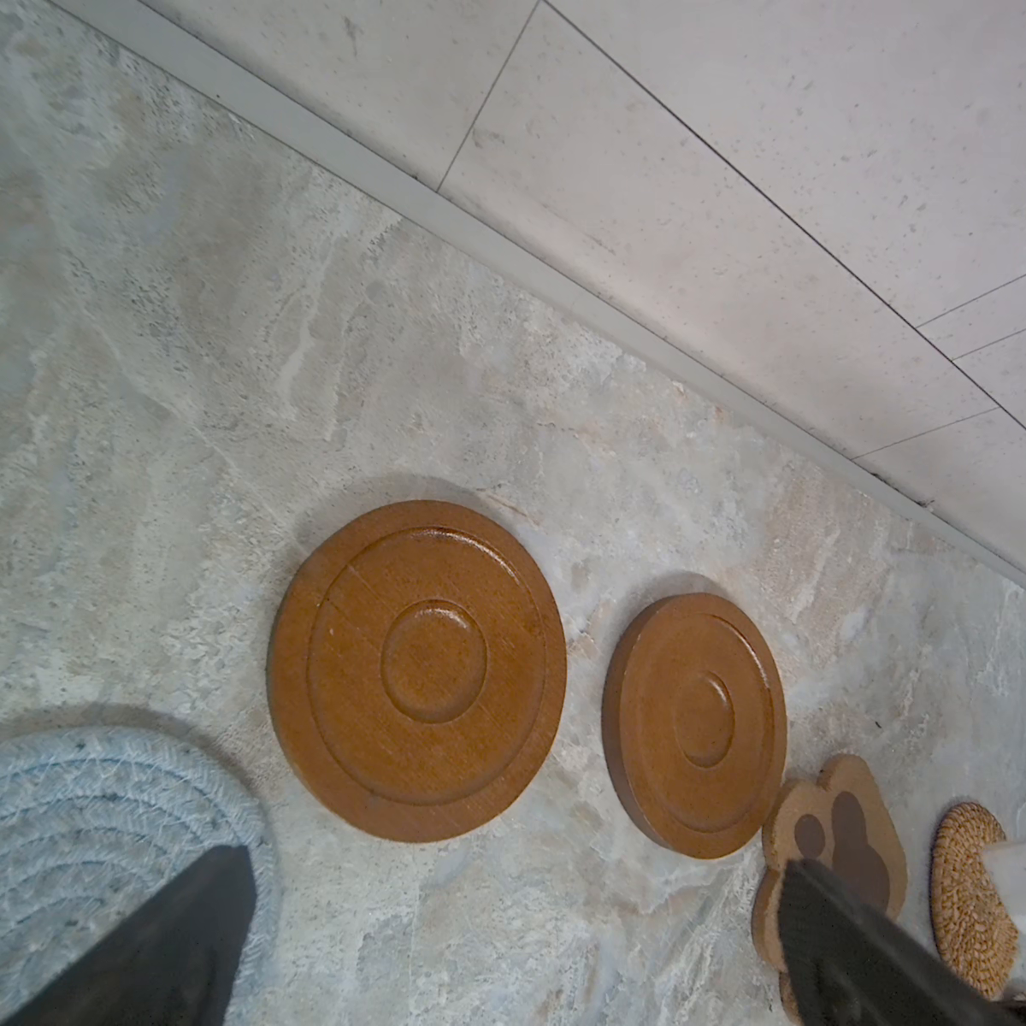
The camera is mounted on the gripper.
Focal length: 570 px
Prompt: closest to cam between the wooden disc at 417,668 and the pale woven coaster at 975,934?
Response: the wooden disc

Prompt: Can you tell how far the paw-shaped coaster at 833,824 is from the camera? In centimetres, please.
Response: 30.7 centimetres

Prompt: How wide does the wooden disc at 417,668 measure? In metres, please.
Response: 0.108 metres

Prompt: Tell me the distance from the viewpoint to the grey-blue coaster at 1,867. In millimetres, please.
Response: 147 millimetres

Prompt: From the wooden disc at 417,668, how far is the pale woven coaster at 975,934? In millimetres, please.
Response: 412 millimetres

